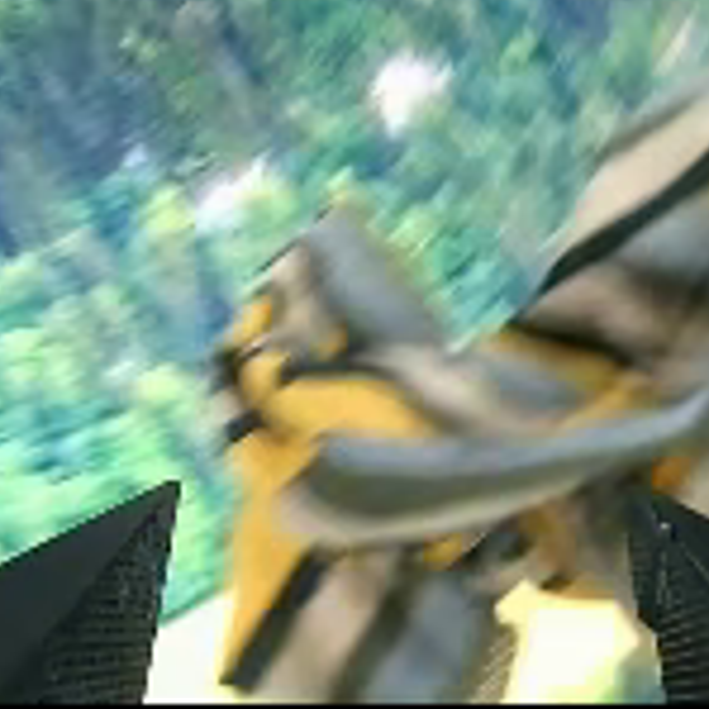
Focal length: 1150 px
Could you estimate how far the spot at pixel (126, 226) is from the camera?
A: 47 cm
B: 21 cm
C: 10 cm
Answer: A: 47 cm
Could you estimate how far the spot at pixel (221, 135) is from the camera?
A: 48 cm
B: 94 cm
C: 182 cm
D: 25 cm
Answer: A: 48 cm
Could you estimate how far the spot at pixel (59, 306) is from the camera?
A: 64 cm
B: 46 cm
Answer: B: 46 cm
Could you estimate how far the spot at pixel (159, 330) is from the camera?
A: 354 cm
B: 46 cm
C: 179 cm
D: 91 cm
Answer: B: 46 cm
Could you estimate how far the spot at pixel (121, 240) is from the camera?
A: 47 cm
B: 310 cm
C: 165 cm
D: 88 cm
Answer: A: 47 cm
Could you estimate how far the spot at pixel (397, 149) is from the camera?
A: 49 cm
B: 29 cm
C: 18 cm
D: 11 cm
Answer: A: 49 cm
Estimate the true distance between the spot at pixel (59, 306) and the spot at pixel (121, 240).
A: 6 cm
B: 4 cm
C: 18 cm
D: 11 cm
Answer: B: 4 cm
